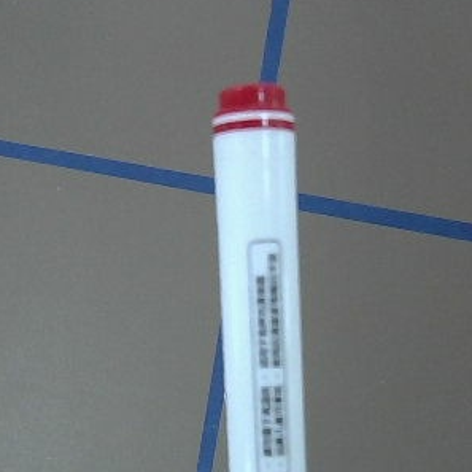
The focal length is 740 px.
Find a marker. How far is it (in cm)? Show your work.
Pixel: (251, 126)
Edge pixels: (224, 380), (300, 378)
Span in pixels = √((300 - 224)² + (380 - 378)²) = 76 px
True span ≈ 1.4 cm
Distance from the camera = focal length · true span / span in pixels = 740 · 1.4 / 76 = 13.6 cm
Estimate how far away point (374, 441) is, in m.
0.446
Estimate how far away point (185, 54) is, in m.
0.431
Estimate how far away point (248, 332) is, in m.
0.129
